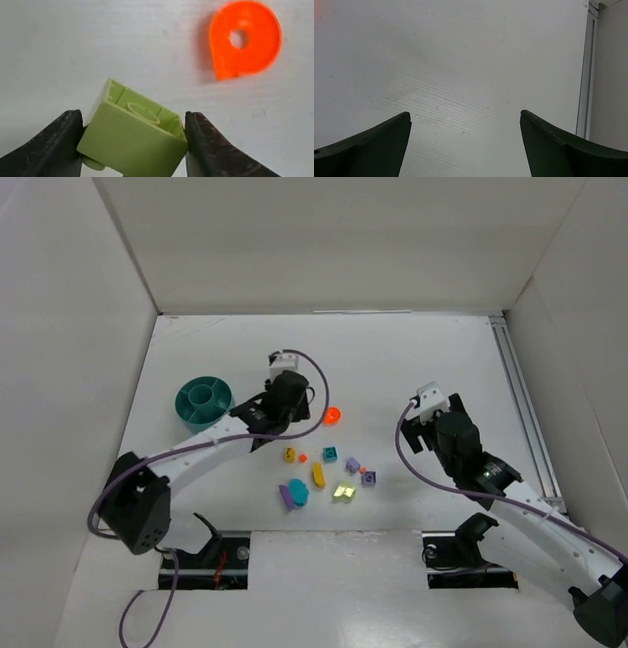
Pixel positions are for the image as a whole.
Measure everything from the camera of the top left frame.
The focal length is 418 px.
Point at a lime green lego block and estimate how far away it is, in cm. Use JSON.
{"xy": [137, 145], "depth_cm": 13.3}
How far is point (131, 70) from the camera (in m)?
0.266
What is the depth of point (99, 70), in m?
0.262
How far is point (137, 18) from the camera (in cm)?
26.7
